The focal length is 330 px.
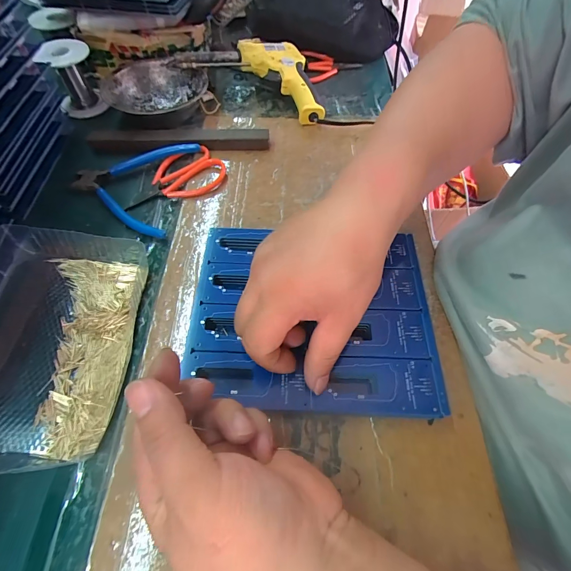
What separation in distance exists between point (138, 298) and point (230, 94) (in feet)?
1.092

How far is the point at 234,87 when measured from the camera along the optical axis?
1.543 feet

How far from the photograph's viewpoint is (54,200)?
358 millimetres

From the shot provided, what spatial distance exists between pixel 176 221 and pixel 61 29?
1.082 ft

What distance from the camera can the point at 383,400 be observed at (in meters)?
0.232

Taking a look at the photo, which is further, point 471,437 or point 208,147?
point 208,147

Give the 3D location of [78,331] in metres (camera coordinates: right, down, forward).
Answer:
(-0.170, 0.038, 0.268)

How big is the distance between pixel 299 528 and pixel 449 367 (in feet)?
0.584

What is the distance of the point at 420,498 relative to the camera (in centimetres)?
21.6

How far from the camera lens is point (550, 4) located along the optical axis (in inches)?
8.32

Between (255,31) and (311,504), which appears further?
(255,31)

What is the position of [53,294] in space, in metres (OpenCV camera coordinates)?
(-0.200, 0.008, 0.280)

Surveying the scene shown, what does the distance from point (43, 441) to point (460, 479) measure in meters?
0.288

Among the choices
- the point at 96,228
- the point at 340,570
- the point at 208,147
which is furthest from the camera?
the point at 208,147

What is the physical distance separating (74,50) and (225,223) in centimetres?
29.3

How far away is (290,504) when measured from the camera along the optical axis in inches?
5.84

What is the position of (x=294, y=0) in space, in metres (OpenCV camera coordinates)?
(0.014, -0.430, 0.490)

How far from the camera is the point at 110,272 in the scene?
0.982 feet

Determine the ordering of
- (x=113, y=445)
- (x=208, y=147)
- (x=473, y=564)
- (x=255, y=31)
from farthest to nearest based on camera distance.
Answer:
(x=255, y=31)
(x=208, y=147)
(x=113, y=445)
(x=473, y=564)

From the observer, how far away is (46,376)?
0.249 meters

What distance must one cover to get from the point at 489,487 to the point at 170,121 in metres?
0.489

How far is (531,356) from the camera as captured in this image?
0.208m

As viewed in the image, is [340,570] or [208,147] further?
[208,147]
